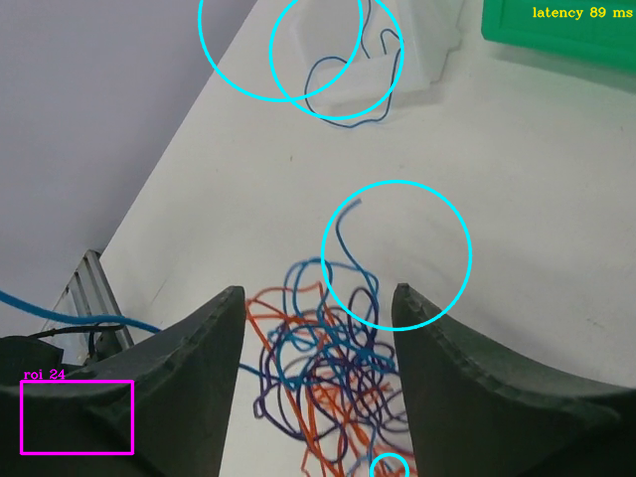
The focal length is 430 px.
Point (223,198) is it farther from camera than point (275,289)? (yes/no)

yes

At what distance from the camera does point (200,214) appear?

That's 50.5 cm.

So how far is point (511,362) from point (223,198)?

43.4 cm or so.

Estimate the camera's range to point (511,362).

It's roughly 8.1 cm from the lens.

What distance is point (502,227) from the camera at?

The depth is 25.9 cm.

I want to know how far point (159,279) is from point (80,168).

I get 26.5 cm.

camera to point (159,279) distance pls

It's about 51.2 cm away.

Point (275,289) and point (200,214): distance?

About 18.3 cm, straight-line.

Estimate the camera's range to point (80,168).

About 64.7 cm.

